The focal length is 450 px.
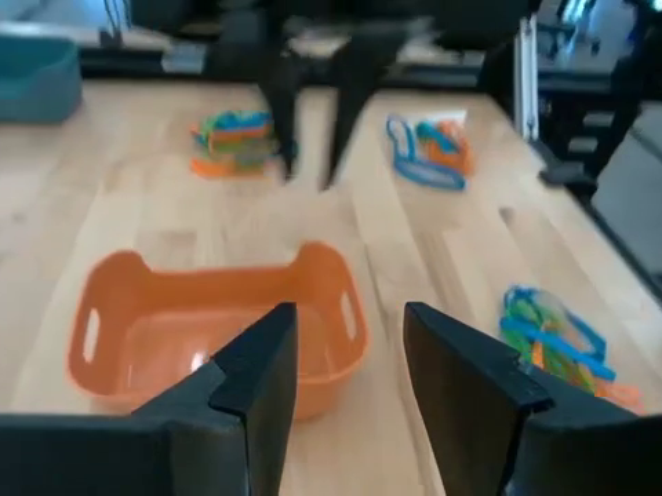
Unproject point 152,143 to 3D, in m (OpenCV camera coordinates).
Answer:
(-0.186, -0.108, 0.457)

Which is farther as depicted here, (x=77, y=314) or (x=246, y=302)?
(x=246, y=302)

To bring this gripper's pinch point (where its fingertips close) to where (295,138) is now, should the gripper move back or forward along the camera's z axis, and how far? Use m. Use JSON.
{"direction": "forward", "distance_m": 0.133}

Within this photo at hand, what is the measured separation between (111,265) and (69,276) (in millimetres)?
88

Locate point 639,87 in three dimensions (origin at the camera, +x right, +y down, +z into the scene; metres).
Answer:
(0.436, -0.228, 0.649)

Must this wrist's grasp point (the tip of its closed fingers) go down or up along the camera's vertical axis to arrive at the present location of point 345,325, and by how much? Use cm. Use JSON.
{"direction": "down", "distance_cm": 2.8}

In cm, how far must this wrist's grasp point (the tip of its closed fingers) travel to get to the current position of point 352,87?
14.8

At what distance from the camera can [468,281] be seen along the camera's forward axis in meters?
0.362

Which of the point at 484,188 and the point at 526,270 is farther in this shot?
the point at 484,188

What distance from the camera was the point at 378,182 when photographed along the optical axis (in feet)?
1.477

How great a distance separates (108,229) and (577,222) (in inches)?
16.79

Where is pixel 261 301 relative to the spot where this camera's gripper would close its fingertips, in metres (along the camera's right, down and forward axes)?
(-0.054, 0.017, 0.200)

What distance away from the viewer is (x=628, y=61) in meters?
0.661

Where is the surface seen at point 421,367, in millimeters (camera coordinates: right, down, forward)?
(19, 25, 96)

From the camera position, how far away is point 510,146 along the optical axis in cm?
53.4

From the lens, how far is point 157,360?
275mm

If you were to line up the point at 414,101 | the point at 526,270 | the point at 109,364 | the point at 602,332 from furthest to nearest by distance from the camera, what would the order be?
the point at 414,101
the point at 526,270
the point at 602,332
the point at 109,364

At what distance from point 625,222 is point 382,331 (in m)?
1.895

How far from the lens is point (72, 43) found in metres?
0.479

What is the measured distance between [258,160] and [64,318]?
0.770 feet

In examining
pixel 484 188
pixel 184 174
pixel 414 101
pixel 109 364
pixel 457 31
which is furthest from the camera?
pixel 414 101

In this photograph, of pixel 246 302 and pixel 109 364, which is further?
pixel 246 302

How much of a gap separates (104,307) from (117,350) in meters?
0.030

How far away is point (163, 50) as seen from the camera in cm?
58.6

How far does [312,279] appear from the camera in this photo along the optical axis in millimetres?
301

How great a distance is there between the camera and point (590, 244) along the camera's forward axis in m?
0.414

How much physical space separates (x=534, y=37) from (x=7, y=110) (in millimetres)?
606
